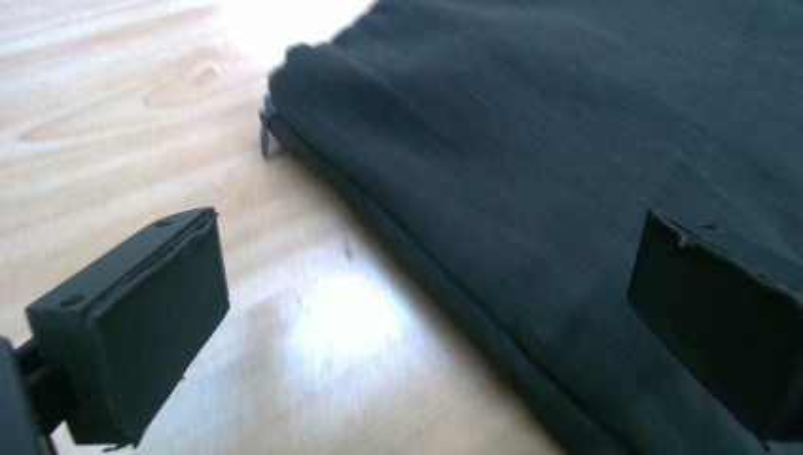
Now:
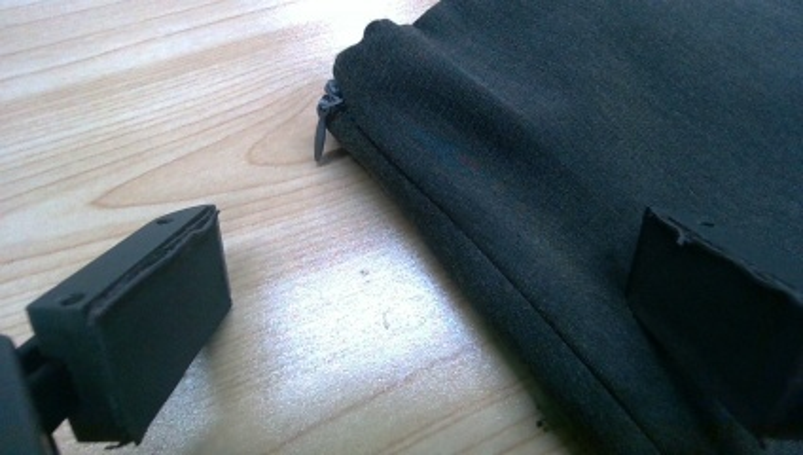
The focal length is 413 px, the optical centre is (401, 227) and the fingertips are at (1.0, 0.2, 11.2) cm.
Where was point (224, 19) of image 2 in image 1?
[127, 8]
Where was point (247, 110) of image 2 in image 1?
[143, 70]
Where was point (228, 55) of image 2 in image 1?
[130, 33]
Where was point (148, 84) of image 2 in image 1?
[63, 55]
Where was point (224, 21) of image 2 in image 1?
[127, 9]
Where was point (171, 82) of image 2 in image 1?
[82, 53]
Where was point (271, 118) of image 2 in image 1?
[163, 76]
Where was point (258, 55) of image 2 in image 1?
[154, 33]
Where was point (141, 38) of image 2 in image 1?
[56, 23]
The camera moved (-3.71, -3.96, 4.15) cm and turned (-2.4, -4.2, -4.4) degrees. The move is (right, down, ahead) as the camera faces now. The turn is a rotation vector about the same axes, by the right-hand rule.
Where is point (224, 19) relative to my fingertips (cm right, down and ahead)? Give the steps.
Same point in image 1: (127, 8)
Lens distortion: small
With the camera's turn undone = (127, 8) rotated by (2.4, 4.2, 4.4) degrees = (180, -24)
Parallax in x = 180 − 224 = -44 px
Pixels from centre = 180 − 401 = -221 px
Depth = (focal length × move right − pixels from centre × move ahead) ÷ parallax = (413 × (-3.71) − (-221) × 4.15) ÷ (-44) = (-1532.23 − (-917.15)) ÷ (-44) = -615.08 ÷ (-44) = 14.0 cm
Right of the camera = (x − centre x) × depth ÷ focal length = (224 − 401) × 14.0 ÷ 413 = -6.0 cm
Down from the camera = (y − centre y) × depth ÷ focal length = (19 − 227) × 14.0 ÷ 413 = -7.1 cm
Offset = (right, down, depth) − fingertips = (-6.0, -7.1, 14.0) − (1.0, 0.2, 11.2) = (-7.0, -7.3, 2.8) cm
Between the fingers? no
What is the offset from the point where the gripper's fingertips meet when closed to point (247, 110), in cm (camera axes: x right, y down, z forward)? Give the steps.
Same point in image 1: (143, 70)
Lens distortion: small
With the camera's turn undone = (143, 70) rotated by (2.4, 4.2, 4.4) degrees = (192, 39)
Parallax in y = 39 − 110 = -71 px
Pixels from centre = 39 − 227 = -188 px
Depth = (focal length × move down − pixels from centre × move ahead) ÷ parallax = (413 × (-3.96) − (-188) × 4.15) ÷ (-71) = (-1635.48 − (-780.2)) ÷ (-71) = -855.28 ÷ (-71) = 12.0 cm
Right of the camera = (x − centre x) × depth ÷ focal length = (247 − 401) × 12.0 ÷ 413 = -4.5 cm
Down from the camera = (y − centre y) × depth ÷ focal length = (110 − 227) × 12.0 ÷ 413 = -3.4 cm
Offset = (right, down, depth) − fingertips = (-4.5, -3.4, 12.0) − (1.0, 0.2, 11.2) = (-5.5, -3.6, 0.8) cm
Between the fingers? no
